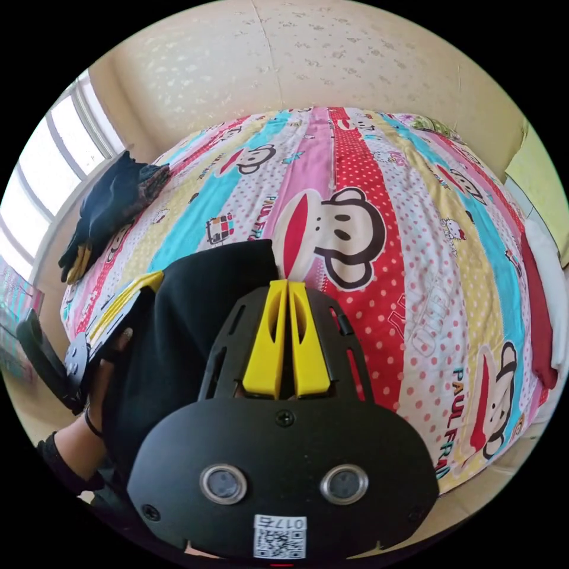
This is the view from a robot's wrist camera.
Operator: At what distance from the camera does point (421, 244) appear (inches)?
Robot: 6.5 in.
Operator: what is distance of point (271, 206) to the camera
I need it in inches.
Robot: 9.6 in.
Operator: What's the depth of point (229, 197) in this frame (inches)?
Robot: 10.8 in.
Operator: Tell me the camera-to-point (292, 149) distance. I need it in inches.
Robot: 13.1 in.
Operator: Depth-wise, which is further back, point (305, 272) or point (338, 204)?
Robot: Point (338, 204).
